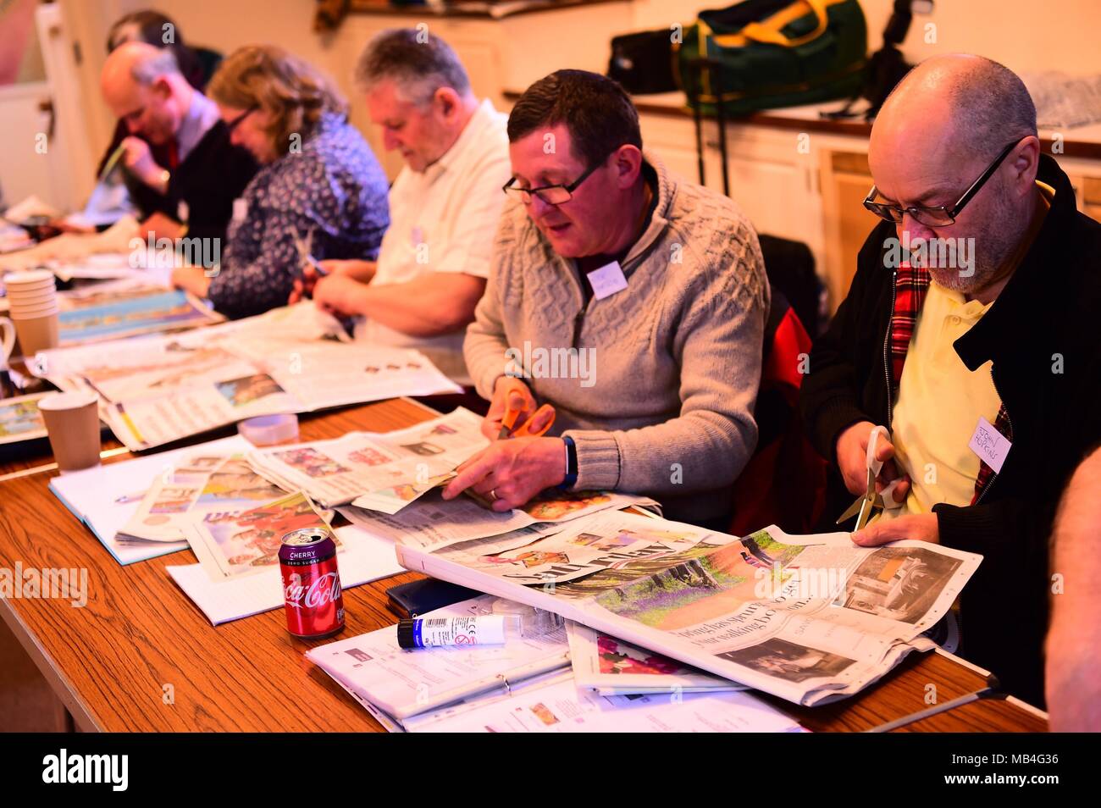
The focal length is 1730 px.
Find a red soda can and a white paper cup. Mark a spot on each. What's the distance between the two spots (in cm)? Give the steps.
Red soda can: at (311, 583), depth ~ 172.1 cm
White paper cup: at (72, 428), depth ~ 220.8 cm
Difference across the image ~ 40.1 cm
Depth difference = 220.8 - 172.1 = 48.7 cm
Straight-line distance = sqrt(difference across the image**2 + depth difference**2) = sqrt(40.1**2 + 48.7**2) = 63.1 cm
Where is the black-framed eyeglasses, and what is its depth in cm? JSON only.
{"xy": [940, 209], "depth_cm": 181.7}
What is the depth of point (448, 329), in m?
2.787
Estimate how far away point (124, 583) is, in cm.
189.9
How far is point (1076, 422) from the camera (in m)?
1.783
